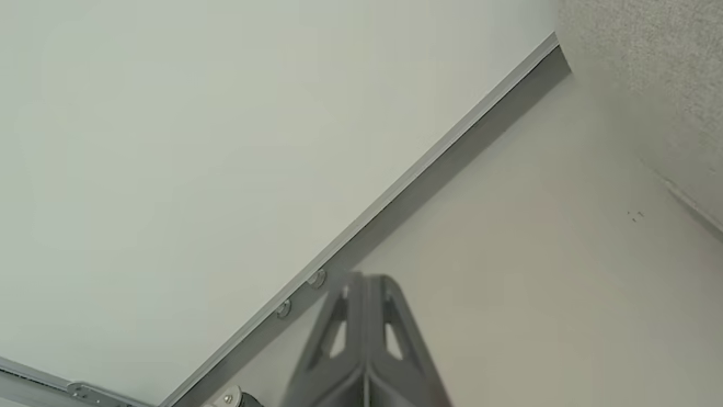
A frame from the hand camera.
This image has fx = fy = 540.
Compared with pixel [209, 51], is pixel [668, 267] closer to the camera?
1) Yes 2) No
=> 1) Yes
quick check: pixel [422, 64] or pixel [403, 251] closer to cam?
1) pixel [403, 251] 2) pixel [422, 64]
=> 2) pixel [422, 64]
So is pixel [92, 155] further from the camera than 100 centimeters, would you say?
1) No 2) Yes
=> 1) No
From where the camera stands, is pixel [313, 131] or pixel [635, 180] closer?
1) pixel [635, 180] 2) pixel [313, 131]
=> 1) pixel [635, 180]
